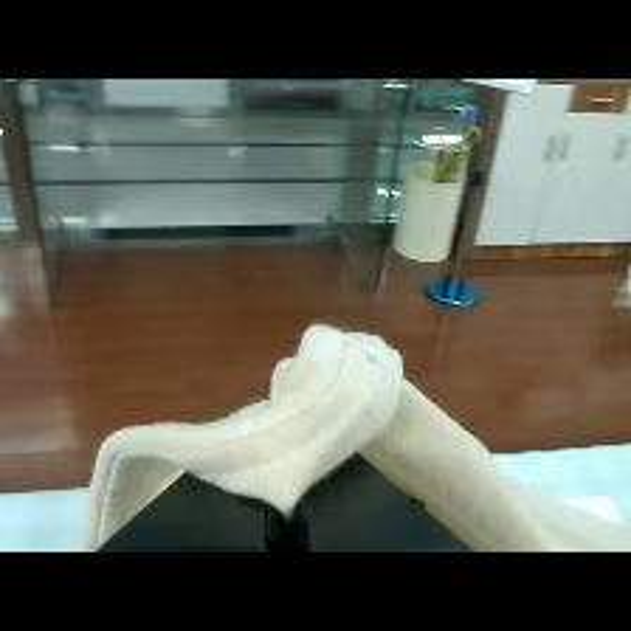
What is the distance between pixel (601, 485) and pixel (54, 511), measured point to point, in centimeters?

79.0

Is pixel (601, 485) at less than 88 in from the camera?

Yes.

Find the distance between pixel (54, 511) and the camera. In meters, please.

0.896

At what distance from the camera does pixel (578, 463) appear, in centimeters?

105.8

